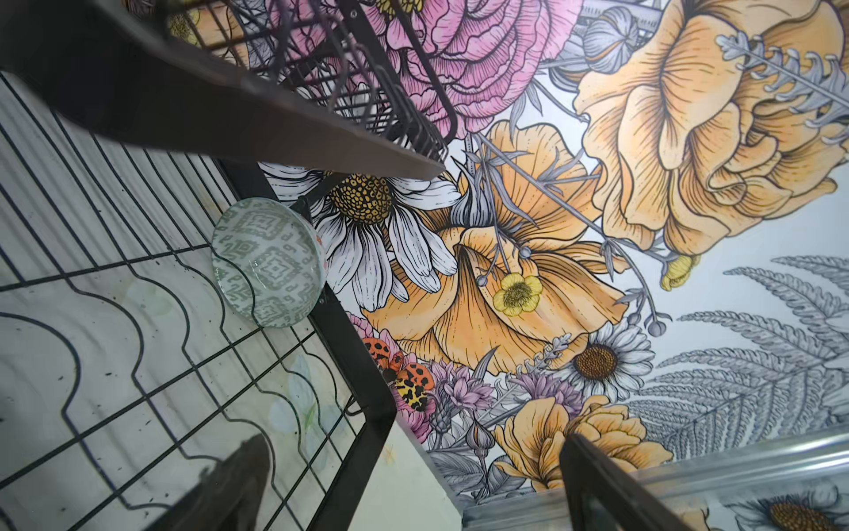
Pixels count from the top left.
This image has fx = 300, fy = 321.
Query: Robot self-check: advance 0.12 m in gripper direction; still short of the grey-green patterned bowl at 269,262?
Result: yep
Query: The grey-green patterned bowl at 269,262: left or right of the hand?
Result: left
